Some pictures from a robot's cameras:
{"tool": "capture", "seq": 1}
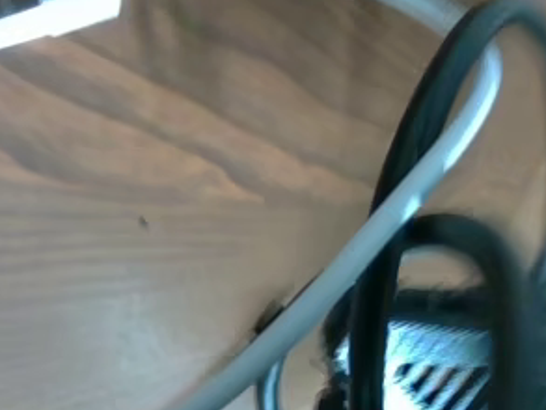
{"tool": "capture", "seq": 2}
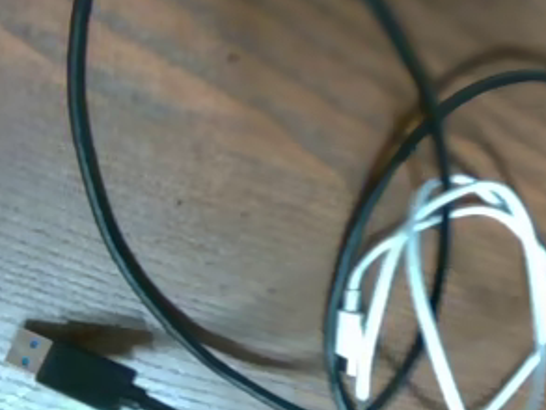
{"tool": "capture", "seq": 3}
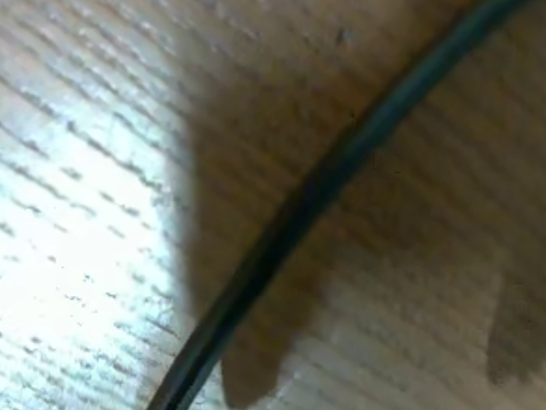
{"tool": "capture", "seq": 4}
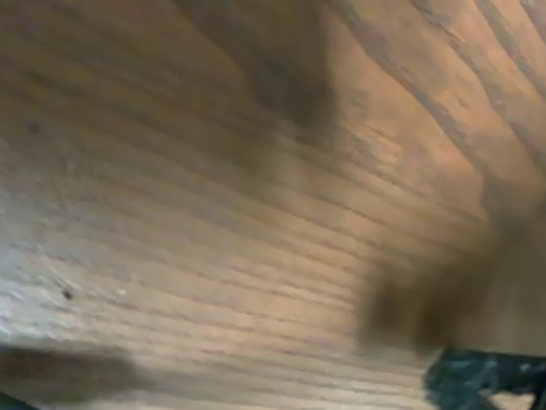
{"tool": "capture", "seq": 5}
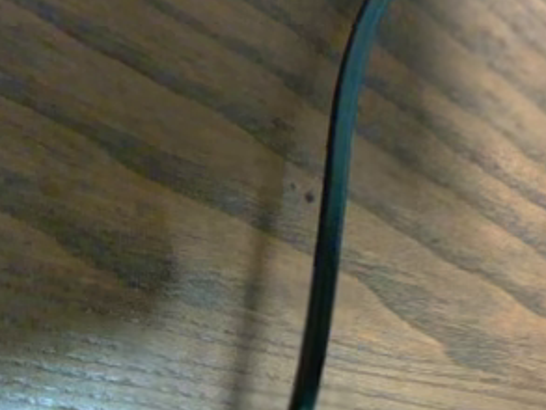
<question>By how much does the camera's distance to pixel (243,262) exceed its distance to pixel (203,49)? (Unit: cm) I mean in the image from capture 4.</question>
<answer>2.0</answer>
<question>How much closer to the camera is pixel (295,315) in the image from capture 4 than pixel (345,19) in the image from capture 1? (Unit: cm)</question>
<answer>9.4</answer>
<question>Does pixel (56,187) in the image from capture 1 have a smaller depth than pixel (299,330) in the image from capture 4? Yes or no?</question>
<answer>no</answer>
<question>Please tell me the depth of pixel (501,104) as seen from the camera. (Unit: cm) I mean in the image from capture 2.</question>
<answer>22.0</answer>
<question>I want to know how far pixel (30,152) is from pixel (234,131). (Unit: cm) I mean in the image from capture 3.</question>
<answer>2.9</answer>
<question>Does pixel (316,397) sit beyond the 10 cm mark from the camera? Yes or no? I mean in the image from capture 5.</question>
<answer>yes</answer>
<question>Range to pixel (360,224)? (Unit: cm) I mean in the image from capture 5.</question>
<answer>13.7</answer>
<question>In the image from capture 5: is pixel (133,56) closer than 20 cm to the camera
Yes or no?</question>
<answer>yes</answer>
